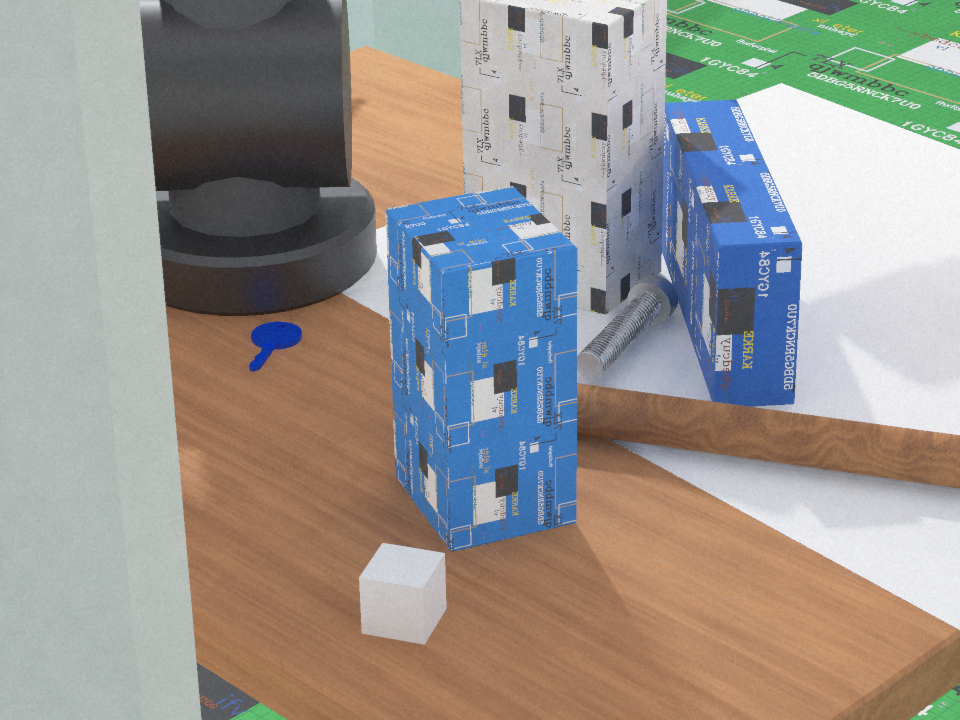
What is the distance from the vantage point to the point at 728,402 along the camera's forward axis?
1205mm

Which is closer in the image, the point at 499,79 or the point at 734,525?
the point at 734,525

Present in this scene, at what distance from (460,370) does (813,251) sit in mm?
375

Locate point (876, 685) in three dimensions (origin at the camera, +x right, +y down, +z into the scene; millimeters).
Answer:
(164, 134, 999)

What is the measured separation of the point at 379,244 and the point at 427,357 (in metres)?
0.320

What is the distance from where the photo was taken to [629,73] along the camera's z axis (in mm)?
1253

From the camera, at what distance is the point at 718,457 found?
1.164 meters

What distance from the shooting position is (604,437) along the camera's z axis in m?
1.175

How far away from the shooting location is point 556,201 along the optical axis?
1284 millimetres

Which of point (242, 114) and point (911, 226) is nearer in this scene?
point (242, 114)

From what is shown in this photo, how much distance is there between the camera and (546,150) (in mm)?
1274

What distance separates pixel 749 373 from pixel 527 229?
0.187 meters

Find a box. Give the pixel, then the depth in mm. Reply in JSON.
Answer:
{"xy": [483, 365], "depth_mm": 1056}

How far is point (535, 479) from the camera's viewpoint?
109.3 centimetres

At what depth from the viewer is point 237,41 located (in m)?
1.266

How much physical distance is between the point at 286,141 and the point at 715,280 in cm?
24.8

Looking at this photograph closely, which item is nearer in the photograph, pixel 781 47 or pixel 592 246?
pixel 592 246

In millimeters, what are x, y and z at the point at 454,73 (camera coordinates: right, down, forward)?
(-33, -366, 3094)
